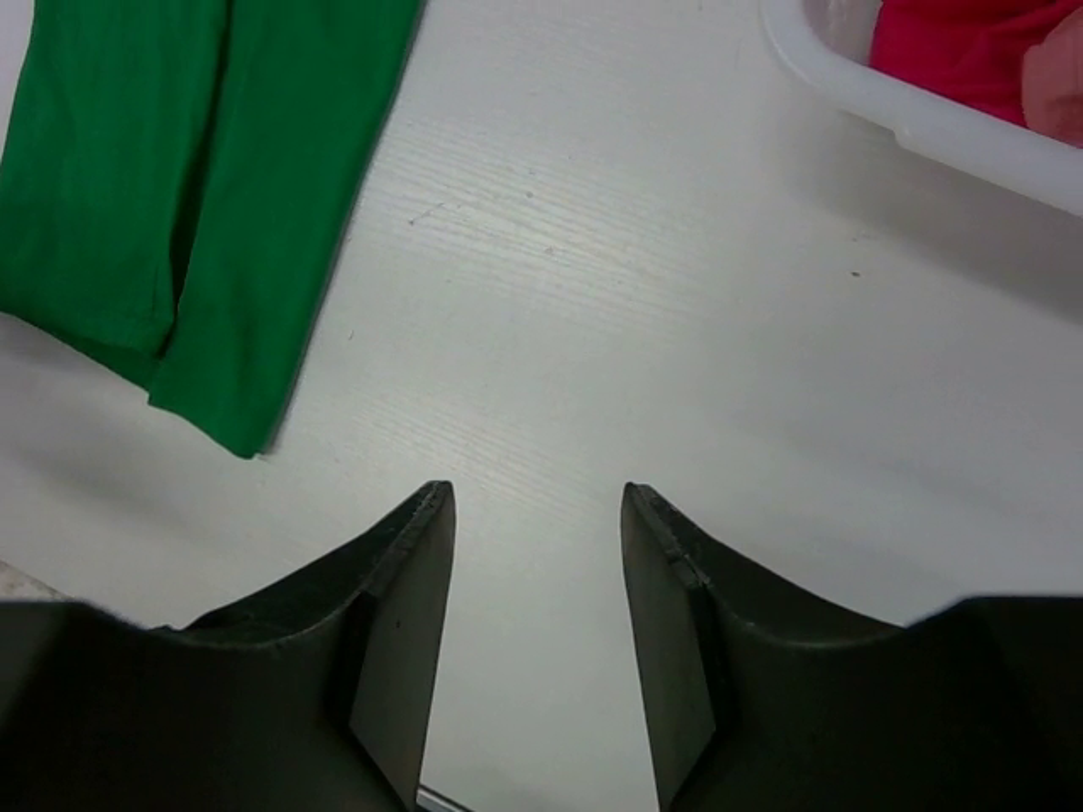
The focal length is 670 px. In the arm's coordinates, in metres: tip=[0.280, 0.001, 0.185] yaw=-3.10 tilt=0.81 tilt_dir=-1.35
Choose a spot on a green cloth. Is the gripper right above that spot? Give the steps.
Green cloth: pixel (190, 148)
Where the gripper would land: (613, 422)
Offset right in the picture ~ -0.229 m
Offset up in the picture ~ 0.150 m
Picture right, in the arm's axes = (cos(yaw), sin(yaw)) = (cos(-3.10), sin(-3.10)) = (-0.999, -0.042)
Picture up, in the arm's axes = (-sin(yaw), cos(yaw)) = (0.042, -0.999)
Move = offset right * picture right + offset up * picture up = -0.229 * (-0.999, -0.042) + 0.150 * (0.042, -0.999) = (0.235, -0.140) m
Target = tip + move = (0.280, 0.001) + (0.235, -0.140) = (0.515, -0.139) m
Distance to move = sqrt(0.235**2 + (-0.140)**2) = 0.274 m
Lined up (within 0.02 m)? 0.274 >= 0.02, so no
